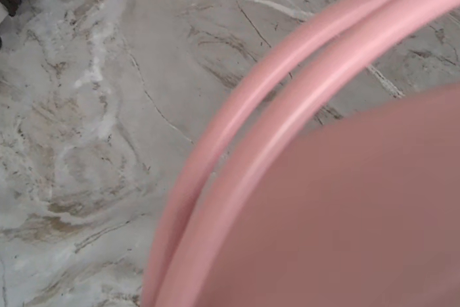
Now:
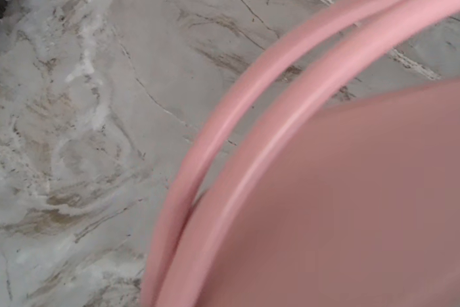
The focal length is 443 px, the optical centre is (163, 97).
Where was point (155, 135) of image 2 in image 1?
[160, 149]
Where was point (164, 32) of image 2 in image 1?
[174, 47]
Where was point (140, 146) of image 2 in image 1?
[145, 160]
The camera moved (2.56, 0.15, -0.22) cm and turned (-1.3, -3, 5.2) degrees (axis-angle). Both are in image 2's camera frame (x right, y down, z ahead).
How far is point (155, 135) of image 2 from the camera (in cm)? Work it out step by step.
In image 1: (160, 149)
Lens distortion: small
Corrected for the turn = (160, 149) rotated by (1.3, 3, -5.2) degrees = (187, 138)
Shift in x = 187 − 155 = 32 px
Pixels from centre = 187 − 163 = 24 px
Depth = (focal length × move right − pixels from centre × move ahead) ÷ shift = (443 × 2.56 − 24 × (-0.22)) ÷ 32 = (1134.08 − (-5.28)) ÷ 32 = 1139.36 ÷ 32 = 35.6 cm
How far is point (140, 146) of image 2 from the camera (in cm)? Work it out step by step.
In image 1: (145, 160)
Lens distortion: small, but non-square pixels can throw off triangulation
Depth by eye ≈ 34.1 cm
